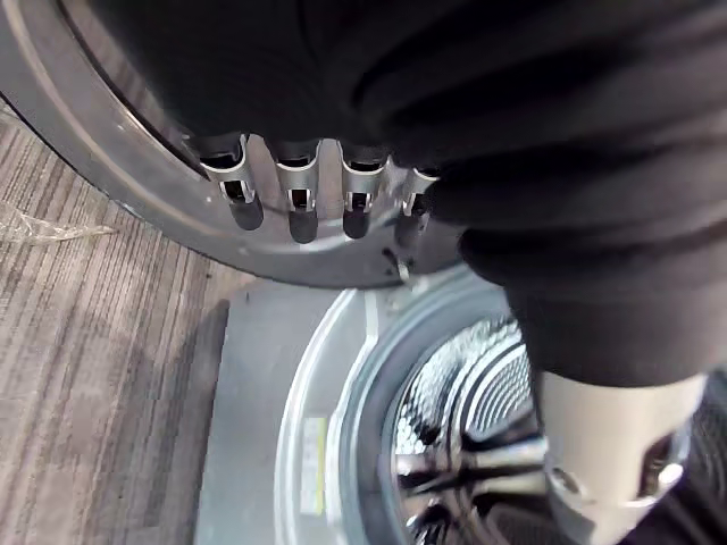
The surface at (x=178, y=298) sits 50.1 centimeters from the camera.
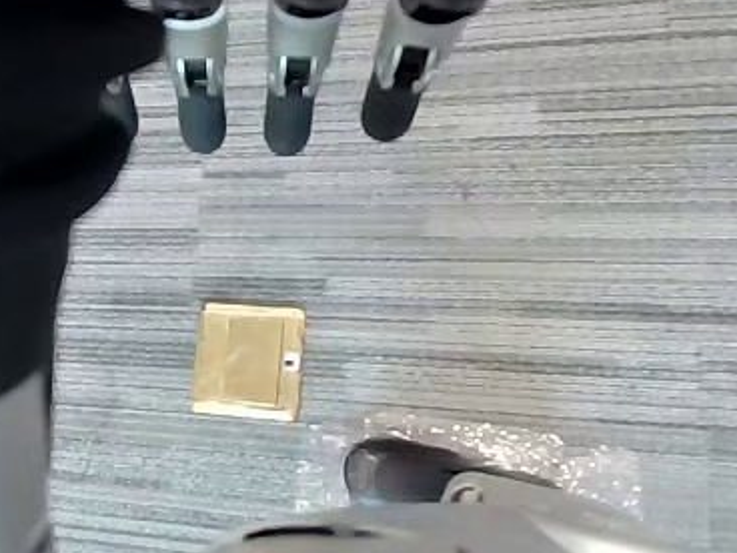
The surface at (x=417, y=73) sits 16.9 centimeters from the camera.
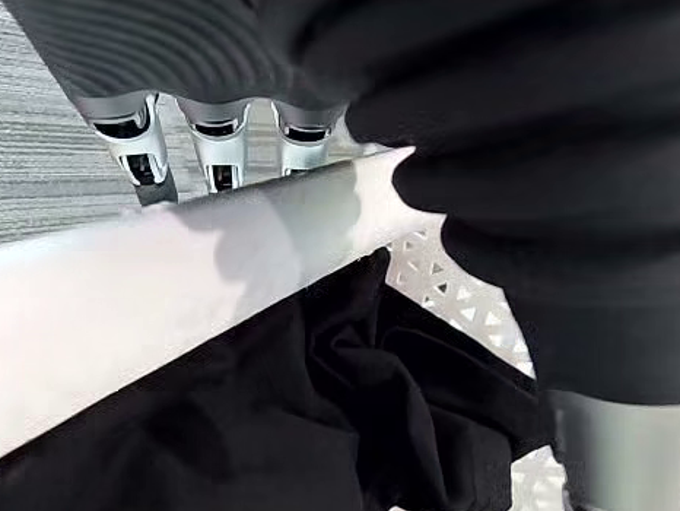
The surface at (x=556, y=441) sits 6.7 centimeters from the camera.
